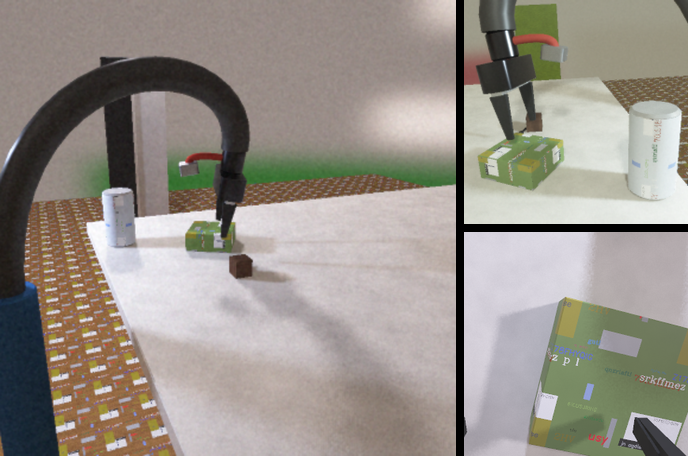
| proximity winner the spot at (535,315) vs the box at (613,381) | the box at (613,381) |
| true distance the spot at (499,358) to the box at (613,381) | 3.5 inches |
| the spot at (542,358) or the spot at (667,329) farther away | the spot at (542,358) |
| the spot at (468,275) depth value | 6.0 inches |
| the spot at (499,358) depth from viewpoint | 6.4 inches |
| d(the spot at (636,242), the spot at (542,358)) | 4.5 inches |
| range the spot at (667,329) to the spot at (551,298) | 3.3 inches |
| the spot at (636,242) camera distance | 6.8 inches |
